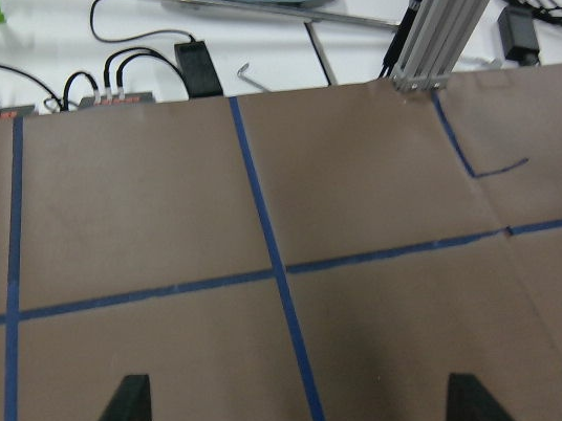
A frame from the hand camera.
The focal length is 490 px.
camera-to-surface at (25, 305) distance: 0.42 m
the surface at (533, 374) camera depth: 0.45 m
nearer to lens (the surface at (212, 390) / the surface at (319, 134)): the surface at (212, 390)
the surface at (415, 336) distance to camera: 0.45 m
distance from camera to the surface at (128, 308): 0.43 m
camera depth of the surface at (559, 155): 0.59 m
